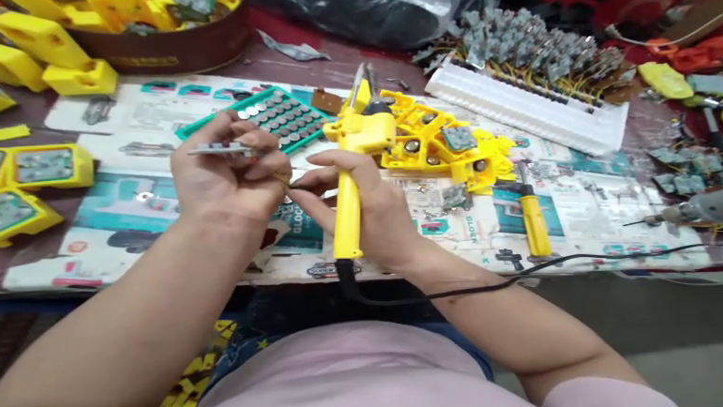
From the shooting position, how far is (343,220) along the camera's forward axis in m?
0.20

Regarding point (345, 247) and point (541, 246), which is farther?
point (541, 246)

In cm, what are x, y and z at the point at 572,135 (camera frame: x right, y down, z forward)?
(29.3, -12.4, 38.0)

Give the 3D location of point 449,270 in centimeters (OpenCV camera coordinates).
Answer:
(6.9, 6.9, 22.5)

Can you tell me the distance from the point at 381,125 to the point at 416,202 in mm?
137

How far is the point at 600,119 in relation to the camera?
387mm

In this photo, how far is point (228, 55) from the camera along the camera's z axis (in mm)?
363

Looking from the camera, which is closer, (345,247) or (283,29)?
(345,247)

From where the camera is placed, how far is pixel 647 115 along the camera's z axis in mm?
449

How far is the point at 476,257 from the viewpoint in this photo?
0.986ft

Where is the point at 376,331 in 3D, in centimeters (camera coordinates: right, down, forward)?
(1.9, 20.1, 35.2)

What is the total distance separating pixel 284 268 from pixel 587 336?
0.26 metres

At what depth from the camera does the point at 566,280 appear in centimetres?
98.7

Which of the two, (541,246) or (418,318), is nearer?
(541,246)

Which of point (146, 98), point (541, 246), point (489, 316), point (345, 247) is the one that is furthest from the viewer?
point (146, 98)

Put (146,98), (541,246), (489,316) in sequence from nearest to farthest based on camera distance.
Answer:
1. (489,316)
2. (541,246)
3. (146,98)

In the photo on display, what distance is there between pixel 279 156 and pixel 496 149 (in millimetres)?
267

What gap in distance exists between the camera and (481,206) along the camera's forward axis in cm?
32.9

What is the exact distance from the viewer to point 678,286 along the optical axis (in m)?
1.02

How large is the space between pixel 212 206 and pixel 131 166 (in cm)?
16.7

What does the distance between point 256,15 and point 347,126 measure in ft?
1.18

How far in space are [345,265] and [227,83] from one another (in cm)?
32.8

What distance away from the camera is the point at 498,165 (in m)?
0.35
